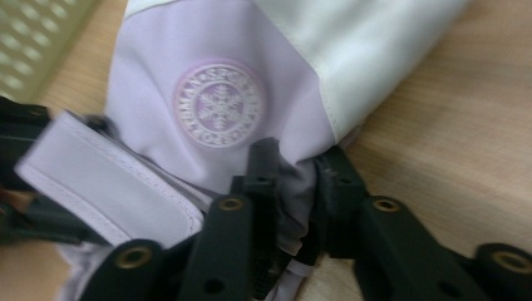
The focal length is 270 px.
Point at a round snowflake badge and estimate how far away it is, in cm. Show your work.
Pixel: (218, 104)
Opposite edges: (182, 124), (258, 81)
Span in the image = √((258 − 182)² + (124 − 81)²) = 87 px
True span ≈ 3.0 cm
Depth = focal length × true span / span in the image = 270 × 3.0 / 87 = 9.3 cm
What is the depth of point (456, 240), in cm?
9.8
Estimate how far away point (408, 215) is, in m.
0.066
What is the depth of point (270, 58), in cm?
8.8
